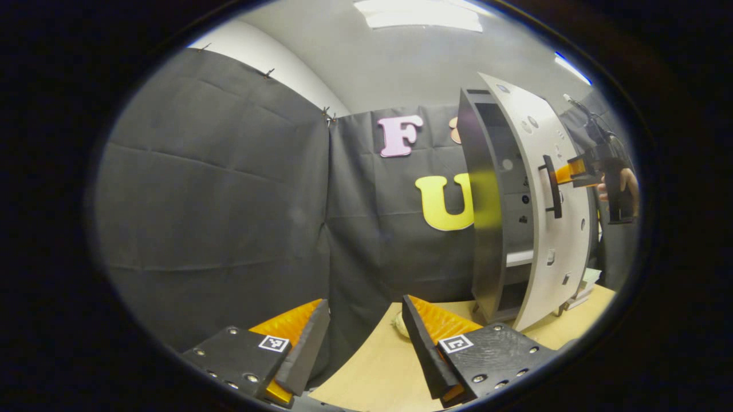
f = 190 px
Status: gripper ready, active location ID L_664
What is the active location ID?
The active location ID is L_664.

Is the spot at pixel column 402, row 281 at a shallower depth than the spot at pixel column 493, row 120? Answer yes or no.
no

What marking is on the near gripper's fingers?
Black-and-white square tags.

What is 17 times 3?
51.

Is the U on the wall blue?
No, it's yellow.

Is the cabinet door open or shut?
The cabinet door is open.

